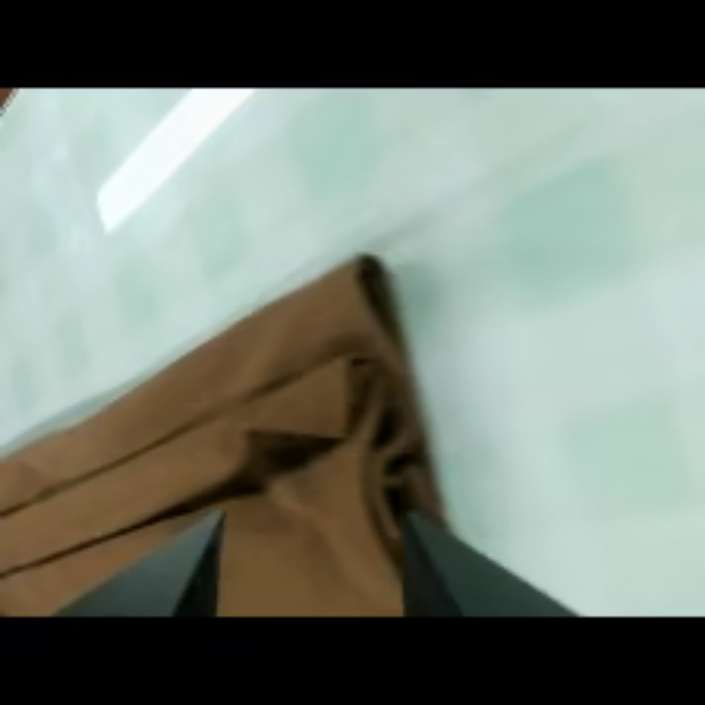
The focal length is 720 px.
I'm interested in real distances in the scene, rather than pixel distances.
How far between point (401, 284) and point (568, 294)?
0.223ft

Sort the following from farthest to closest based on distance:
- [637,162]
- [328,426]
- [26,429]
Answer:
[26,429]
[328,426]
[637,162]

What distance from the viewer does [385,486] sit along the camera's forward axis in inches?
12.12

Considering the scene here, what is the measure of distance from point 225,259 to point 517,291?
0.153m

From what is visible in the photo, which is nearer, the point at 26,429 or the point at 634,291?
the point at 634,291

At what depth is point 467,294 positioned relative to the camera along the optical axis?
0.273 meters

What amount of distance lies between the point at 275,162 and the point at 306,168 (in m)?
0.019

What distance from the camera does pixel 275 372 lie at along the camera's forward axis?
1.108ft

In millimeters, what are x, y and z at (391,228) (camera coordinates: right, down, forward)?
(34, -65, 288)

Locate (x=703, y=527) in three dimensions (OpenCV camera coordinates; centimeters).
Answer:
(12.8, 4.4, 23.3)

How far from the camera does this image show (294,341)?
0.327 metres

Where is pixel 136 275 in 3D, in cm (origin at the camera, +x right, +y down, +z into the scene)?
(-9.5, -6.6, 40.7)

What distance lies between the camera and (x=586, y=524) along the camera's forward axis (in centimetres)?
26.1

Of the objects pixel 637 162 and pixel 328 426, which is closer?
pixel 637 162

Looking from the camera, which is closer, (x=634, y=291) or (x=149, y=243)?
(x=634, y=291)

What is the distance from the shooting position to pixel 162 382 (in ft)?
1.293

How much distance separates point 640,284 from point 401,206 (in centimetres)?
9.4

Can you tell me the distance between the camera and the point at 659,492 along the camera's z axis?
0.241m

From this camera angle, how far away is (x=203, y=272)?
1.209 feet

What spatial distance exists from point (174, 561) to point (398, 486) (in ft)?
0.542

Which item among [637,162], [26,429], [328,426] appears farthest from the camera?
[26,429]

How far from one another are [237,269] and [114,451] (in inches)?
5.97

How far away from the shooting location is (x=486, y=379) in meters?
0.276
